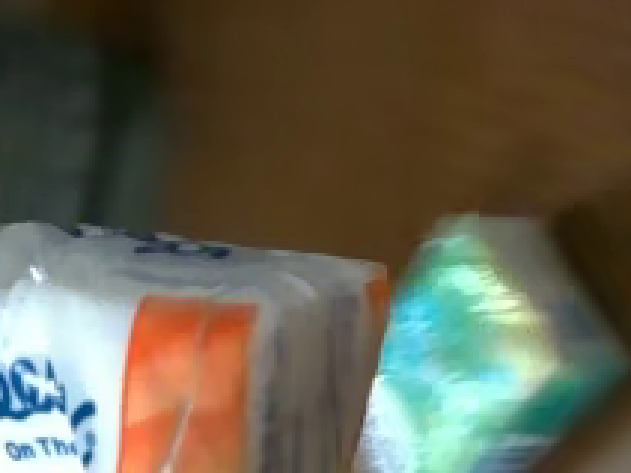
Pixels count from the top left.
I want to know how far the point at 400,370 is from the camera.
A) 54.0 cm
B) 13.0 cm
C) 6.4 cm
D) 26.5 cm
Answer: D)
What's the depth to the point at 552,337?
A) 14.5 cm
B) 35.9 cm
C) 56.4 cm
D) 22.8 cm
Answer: D)
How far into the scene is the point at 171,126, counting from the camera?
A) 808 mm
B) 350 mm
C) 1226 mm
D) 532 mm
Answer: D)
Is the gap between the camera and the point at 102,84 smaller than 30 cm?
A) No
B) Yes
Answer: A)
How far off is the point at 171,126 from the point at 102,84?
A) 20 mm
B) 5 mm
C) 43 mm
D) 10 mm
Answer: C)
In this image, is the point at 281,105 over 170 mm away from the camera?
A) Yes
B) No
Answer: A)
